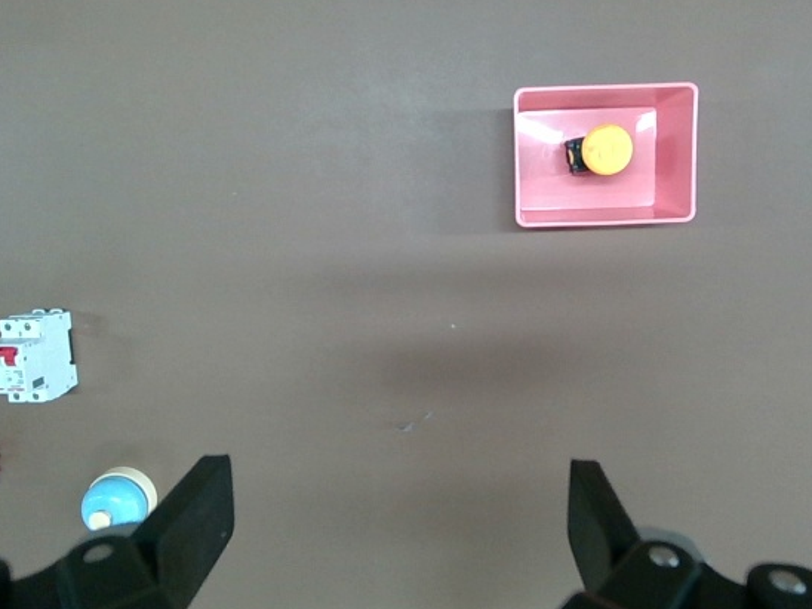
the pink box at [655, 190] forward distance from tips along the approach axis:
0.369 metres
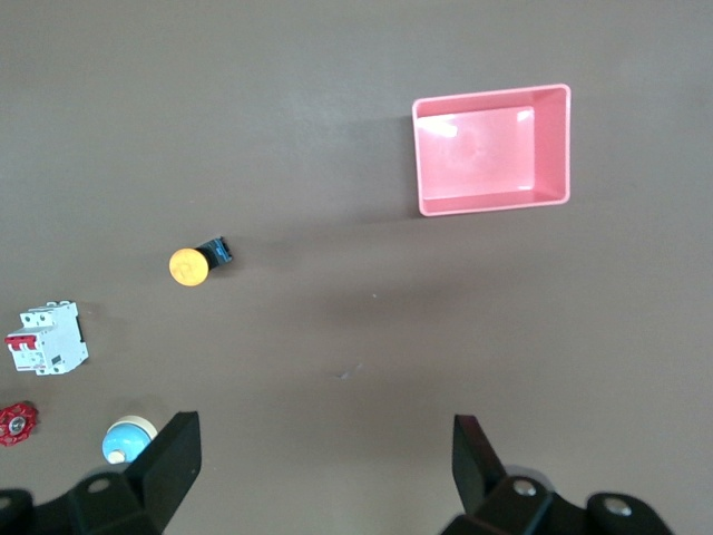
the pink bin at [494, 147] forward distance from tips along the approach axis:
0.324 metres
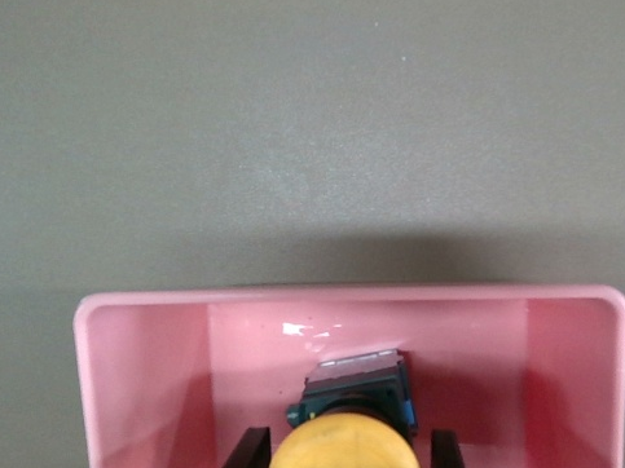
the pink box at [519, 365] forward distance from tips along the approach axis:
0.037 metres
